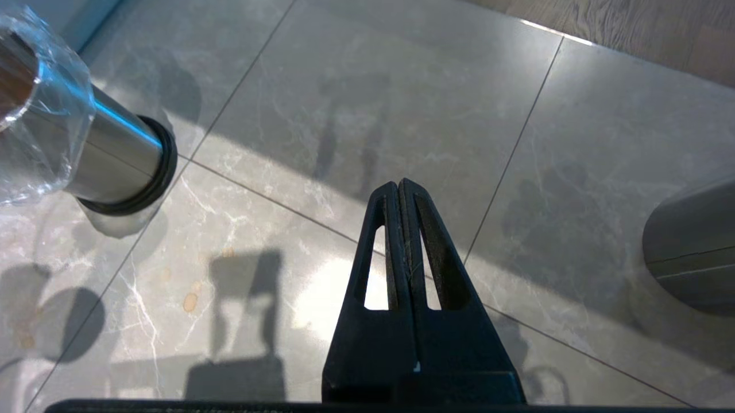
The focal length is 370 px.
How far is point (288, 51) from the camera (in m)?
0.812
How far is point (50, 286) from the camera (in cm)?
71.9
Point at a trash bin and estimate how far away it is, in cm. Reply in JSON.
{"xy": [690, 225], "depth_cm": 55.5}
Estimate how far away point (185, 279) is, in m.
0.699
